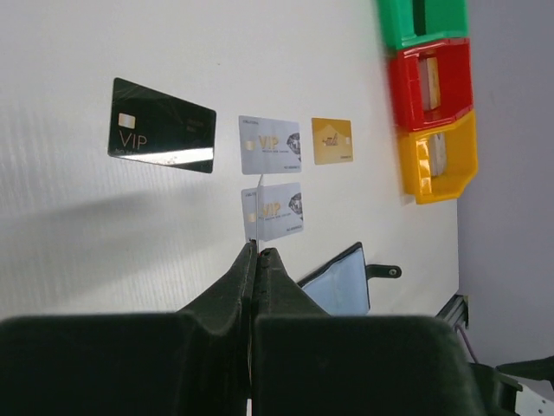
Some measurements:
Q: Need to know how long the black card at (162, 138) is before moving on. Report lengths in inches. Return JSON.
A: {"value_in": 3.3}
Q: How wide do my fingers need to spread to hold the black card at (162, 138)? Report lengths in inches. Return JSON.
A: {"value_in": 2.1}
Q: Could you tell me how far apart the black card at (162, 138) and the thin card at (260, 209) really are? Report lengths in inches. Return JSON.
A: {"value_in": 4.6}
